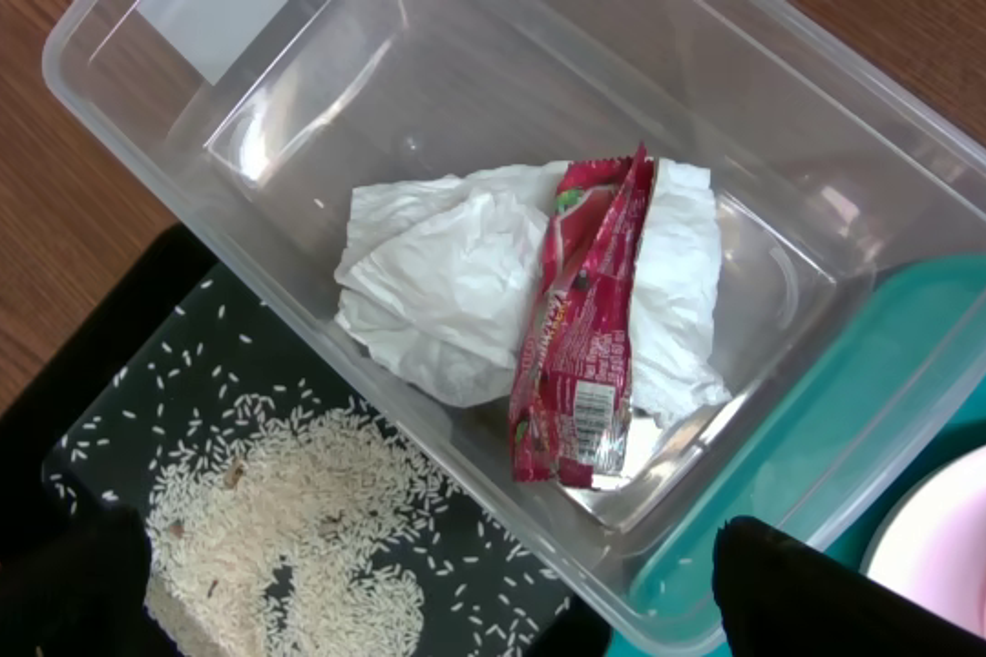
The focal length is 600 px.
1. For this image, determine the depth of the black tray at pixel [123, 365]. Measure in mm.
315
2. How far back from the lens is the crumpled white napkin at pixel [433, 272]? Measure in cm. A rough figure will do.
24
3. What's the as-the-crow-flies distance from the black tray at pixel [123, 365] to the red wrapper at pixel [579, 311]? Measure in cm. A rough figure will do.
24
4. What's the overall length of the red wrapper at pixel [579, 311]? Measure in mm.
127
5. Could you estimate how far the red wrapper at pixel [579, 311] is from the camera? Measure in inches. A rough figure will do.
9
